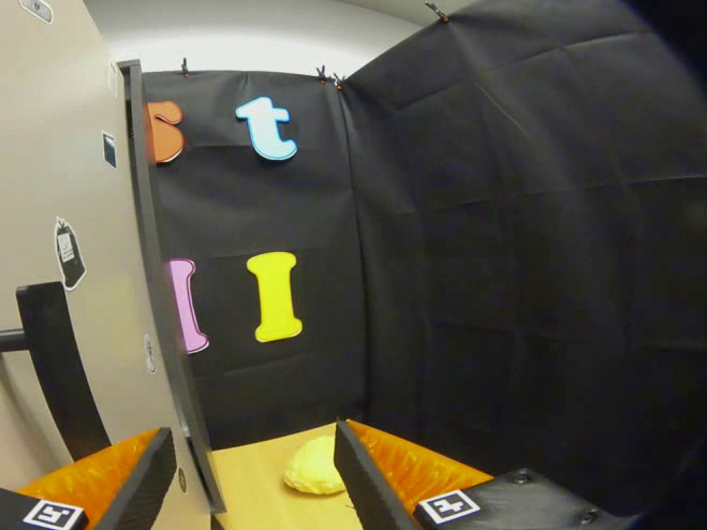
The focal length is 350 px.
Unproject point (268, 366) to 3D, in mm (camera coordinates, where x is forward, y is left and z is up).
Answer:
(979, 244, -350)

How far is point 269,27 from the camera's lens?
1101 mm

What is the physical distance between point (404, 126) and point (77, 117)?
0.878 metres

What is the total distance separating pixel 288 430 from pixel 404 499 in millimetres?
1104

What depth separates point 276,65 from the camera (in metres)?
1.095

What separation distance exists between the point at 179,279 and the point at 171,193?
0.886 ft

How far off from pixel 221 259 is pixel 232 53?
87.9cm

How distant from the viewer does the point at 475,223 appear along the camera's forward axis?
79.3 centimetres

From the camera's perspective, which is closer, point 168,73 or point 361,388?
point 168,73

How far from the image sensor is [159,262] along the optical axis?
35.3 cm

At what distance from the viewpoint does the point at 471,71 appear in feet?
2.248

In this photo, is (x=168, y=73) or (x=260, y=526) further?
(x=168, y=73)

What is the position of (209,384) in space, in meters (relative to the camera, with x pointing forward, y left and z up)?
(0.852, 0.386, -0.388)

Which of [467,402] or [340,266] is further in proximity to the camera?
[340,266]

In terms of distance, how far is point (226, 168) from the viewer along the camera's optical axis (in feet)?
3.016

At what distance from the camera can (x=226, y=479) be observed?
607 millimetres

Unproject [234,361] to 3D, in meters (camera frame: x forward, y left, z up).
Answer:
(0.909, 0.330, -0.317)

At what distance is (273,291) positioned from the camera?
0.996 meters

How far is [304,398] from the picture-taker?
1052 mm

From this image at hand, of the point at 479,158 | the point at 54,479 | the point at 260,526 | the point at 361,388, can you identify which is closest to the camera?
the point at 54,479

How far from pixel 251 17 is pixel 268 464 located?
1771 millimetres

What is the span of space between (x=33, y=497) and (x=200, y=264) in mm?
884

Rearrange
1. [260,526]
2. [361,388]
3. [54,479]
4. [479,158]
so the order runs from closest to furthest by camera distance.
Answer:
1. [54,479]
2. [260,526]
3. [479,158]
4. [361,388]
